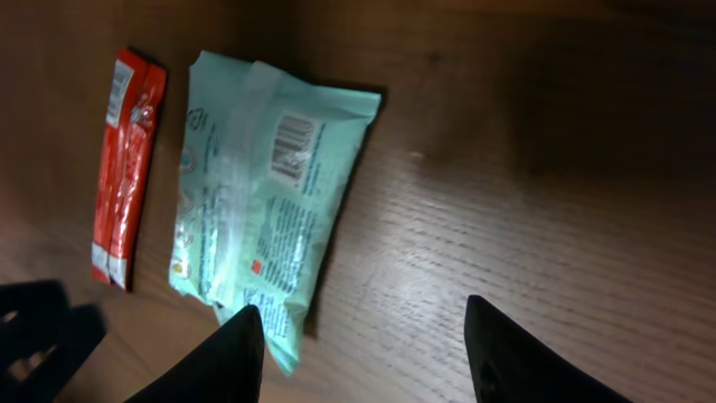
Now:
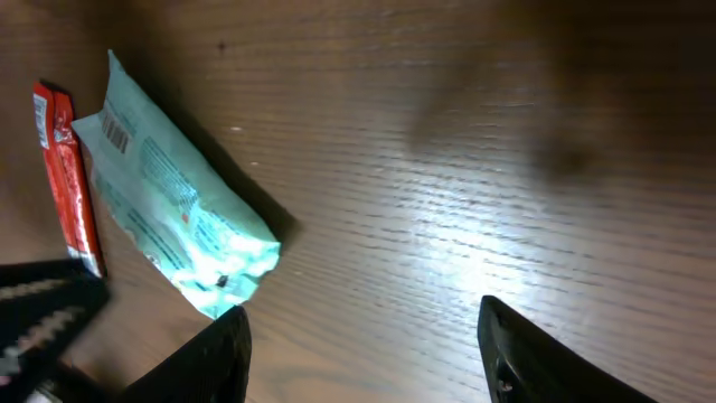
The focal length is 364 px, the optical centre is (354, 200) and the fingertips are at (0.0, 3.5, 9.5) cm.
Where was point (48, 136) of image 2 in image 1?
[122, 112]
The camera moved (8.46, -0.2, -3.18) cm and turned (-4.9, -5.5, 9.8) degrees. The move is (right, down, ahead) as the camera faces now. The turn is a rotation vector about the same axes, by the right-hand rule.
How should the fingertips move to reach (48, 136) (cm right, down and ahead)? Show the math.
Match in image 1: (122, 112)
Lens distortion: small
Corrected for the turn = (122, 112) rotated by (4.9, 5.5, -9.8) degrees = (151, 121)
Shift in x = 151 - 48 = 103 px
Pixels from centre = 151 - 354 = -203 px
Depth = (focal length · move right - pixels from centre · move ahead) / shift = (364 · 8.46 - (-203) · (-3.18)) / 103 = (3079.44 - 645.54) / 103 = 2433.9 / 103 = 23.6 cm
Right of the camera ≈ -20.1 cm
Down from the camera ≈ -4.2 cm
From the fingertips = (right, down, depth) - fingertips = (-20.1, -4.2, 23.6) - (0.0, 3.5, 9.5) = (-20.1, -7.7, 14.1) cm
Would the fingertips close on that exact spot? no
